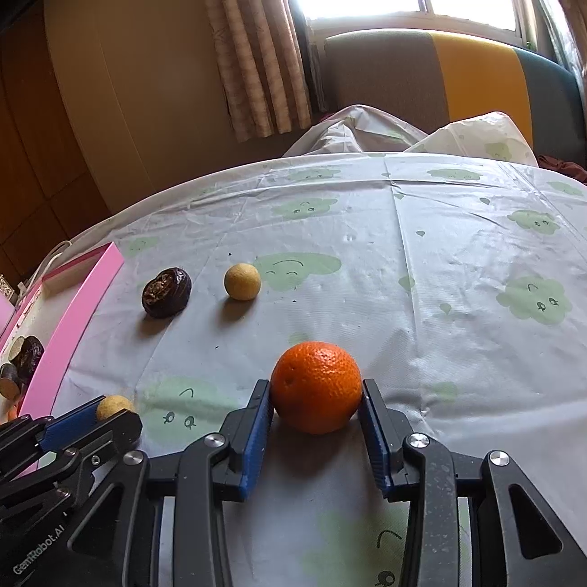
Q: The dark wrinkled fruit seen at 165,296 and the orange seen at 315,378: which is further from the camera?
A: The dark wrinkled fruit is the more distant one.
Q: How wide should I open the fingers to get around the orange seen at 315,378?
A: 0.035 metres
